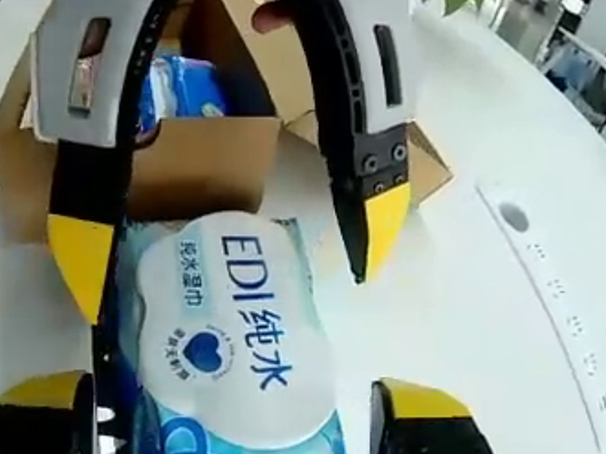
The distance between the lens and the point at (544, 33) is 4092 millimeters.
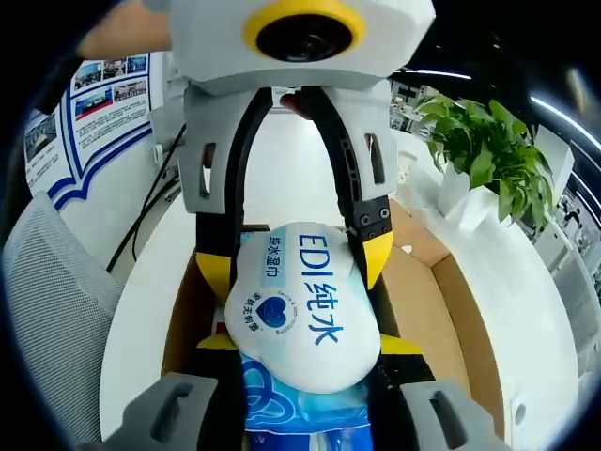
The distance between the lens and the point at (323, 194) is 392 millimeters.
